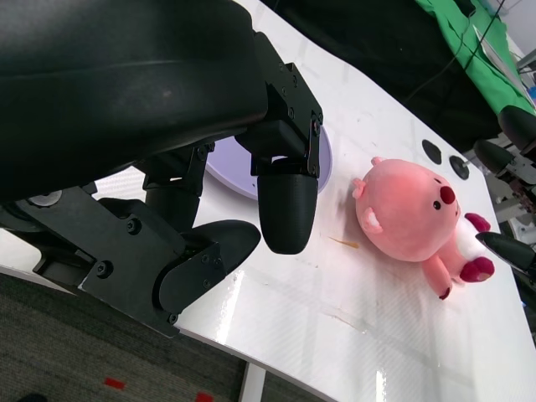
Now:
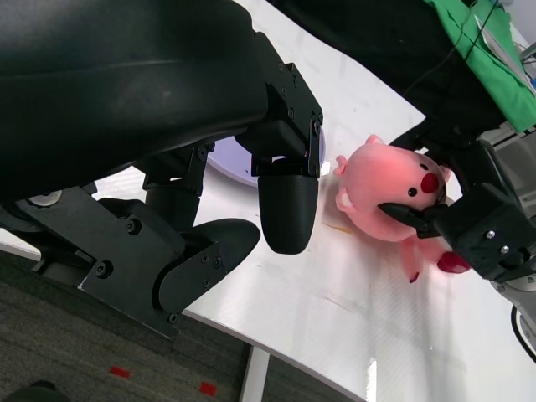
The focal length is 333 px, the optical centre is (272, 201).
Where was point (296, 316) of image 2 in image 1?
[305, 337]
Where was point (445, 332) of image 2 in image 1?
[452, 348]
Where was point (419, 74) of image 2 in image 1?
[418, 82]
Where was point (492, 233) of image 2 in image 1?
moved
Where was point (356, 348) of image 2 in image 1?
[364, 368]
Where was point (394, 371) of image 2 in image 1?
[402, 391]
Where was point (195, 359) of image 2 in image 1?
[191, 369]
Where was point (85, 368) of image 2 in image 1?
[78, 380]
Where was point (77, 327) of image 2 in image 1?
[71, 337]
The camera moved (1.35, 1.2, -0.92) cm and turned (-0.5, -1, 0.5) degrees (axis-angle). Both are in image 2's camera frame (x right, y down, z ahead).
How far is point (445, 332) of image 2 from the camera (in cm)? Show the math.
In image 1: (452, 348)
Lens distortion: small
With the camera's turn undone = (452, 348) rotated by (0.5, 1, -0.5) degrees = (460, 344)
Shift in x = 460 − 445 = 15 px
Pixels from centre = 460 − 272 = 188 px
Depth = (focal length × move right − pixels from centre × move ahead) / shift = (333 × 1.35 − 188 × (-0.92)) / 15 = (449.55 − (-172.96)) / 15 = 622.51 / 15 = 41.5 cm
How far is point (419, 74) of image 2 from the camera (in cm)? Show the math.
In image 1: (418, 82)
Lens distortion: small
With the camera's turn undone = (418, 82) rotated by (0.5, 1, -0.5) degrees = (424, 76)
Shift in x = 424 − 419 = 5 px, too small to triangulate
Estimated depth ≈ 91.5 cm
